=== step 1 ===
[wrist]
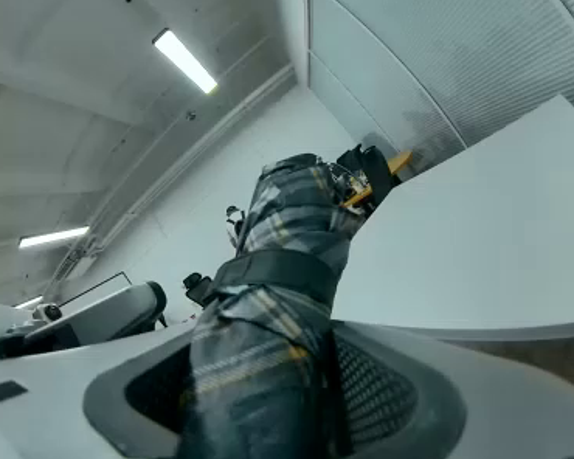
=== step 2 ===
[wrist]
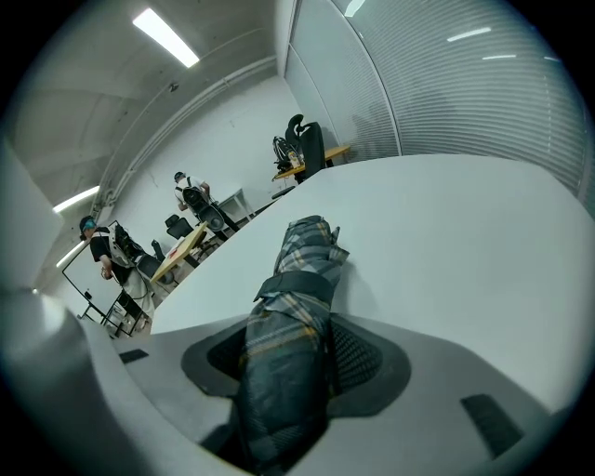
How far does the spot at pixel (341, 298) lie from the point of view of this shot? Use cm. 15
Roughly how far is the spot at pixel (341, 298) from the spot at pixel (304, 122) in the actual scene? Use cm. 319
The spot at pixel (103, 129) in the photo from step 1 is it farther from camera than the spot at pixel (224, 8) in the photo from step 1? yes
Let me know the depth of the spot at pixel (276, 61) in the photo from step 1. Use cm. 344
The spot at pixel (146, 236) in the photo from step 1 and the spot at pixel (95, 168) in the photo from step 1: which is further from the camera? spot at pixel (146, 236) in the photo from step 1
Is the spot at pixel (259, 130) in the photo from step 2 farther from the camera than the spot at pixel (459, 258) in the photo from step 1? yes
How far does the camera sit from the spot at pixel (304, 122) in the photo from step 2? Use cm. 228
